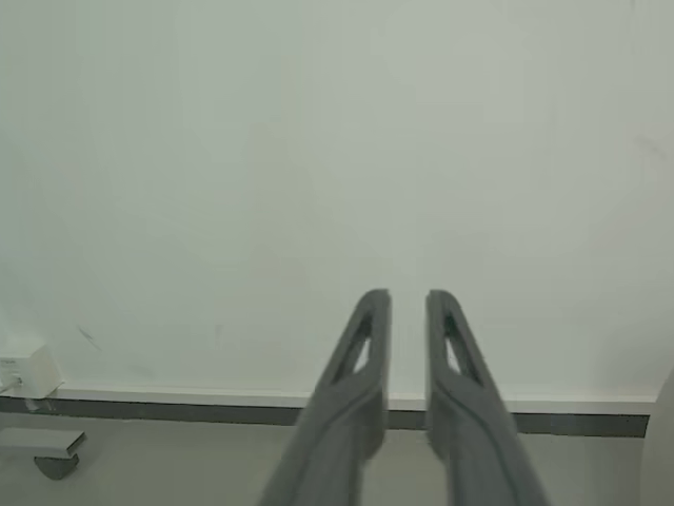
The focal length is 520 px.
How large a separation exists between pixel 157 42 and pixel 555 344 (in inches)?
25.92

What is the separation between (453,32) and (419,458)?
59.0 centimetres

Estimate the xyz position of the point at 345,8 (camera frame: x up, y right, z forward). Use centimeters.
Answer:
(28.0, 1.1, 60.4)

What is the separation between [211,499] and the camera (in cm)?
77.8

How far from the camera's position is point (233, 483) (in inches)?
31.51

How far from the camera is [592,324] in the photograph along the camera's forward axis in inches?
25.39

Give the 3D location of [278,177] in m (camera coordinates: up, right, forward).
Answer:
(0.100, -0.077, 0.715)

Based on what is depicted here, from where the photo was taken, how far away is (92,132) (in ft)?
2.574

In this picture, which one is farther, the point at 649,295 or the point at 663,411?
the point at 649,295

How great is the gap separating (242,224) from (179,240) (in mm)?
113

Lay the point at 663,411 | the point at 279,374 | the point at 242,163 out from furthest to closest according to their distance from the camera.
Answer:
the point at 279,374, the point at 242,163, the point at 663,411

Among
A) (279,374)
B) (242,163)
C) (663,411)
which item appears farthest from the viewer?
(279,374)

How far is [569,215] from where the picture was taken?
0.602 metres

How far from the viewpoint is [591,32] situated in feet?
1.713

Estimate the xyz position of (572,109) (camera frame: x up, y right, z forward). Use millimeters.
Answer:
(164, 265, 556)

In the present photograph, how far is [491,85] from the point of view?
578 millimetres

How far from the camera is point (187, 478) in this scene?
831 mm

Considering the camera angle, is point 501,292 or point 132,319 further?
point 132,319

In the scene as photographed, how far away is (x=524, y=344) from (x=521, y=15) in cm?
41.9

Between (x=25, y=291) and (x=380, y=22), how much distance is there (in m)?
0.761

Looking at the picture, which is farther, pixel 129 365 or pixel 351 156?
pixel 129 365

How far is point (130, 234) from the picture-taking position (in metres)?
0.834

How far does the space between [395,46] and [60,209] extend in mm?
582
